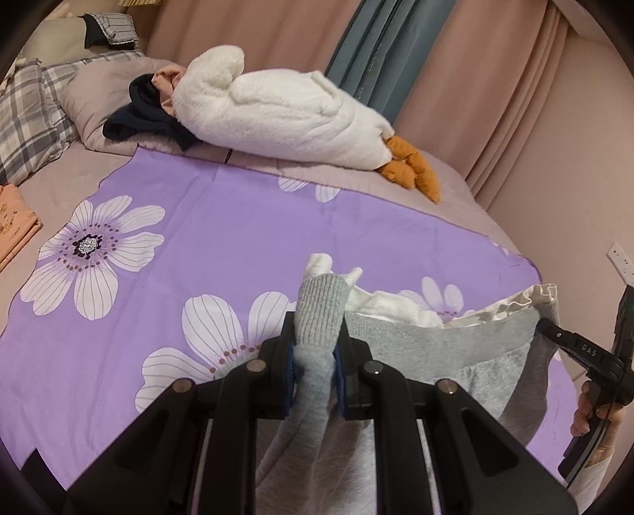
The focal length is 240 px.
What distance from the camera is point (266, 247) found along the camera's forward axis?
0.360 m

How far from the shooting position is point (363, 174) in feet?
1.830

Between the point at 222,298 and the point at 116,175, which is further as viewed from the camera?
the point at 116,175

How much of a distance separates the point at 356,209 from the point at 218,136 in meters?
0.305

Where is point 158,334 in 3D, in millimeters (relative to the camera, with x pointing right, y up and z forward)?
(-165, -79, 204)

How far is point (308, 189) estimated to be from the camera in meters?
0.472

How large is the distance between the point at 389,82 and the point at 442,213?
792mm

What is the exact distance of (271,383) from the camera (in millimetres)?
73

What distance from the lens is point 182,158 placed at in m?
0.427

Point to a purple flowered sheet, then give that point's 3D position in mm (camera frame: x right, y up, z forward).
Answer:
(238, 222), at (-128, 58, 375)

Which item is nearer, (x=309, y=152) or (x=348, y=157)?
(x=309, y=152)

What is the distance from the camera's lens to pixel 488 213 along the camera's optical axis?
136.2 centimetres

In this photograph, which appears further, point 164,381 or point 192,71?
point 192,71

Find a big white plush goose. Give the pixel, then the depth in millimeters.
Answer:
(285,115), 375 millimeters

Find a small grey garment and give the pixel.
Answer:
[456, 357]

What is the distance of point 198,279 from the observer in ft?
0.900

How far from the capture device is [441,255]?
504 millimetres

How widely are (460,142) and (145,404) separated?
5.144ft

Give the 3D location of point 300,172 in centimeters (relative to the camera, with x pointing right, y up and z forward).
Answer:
(-3.5, 17.5, 47.4)

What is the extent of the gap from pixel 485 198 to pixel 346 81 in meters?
1.143
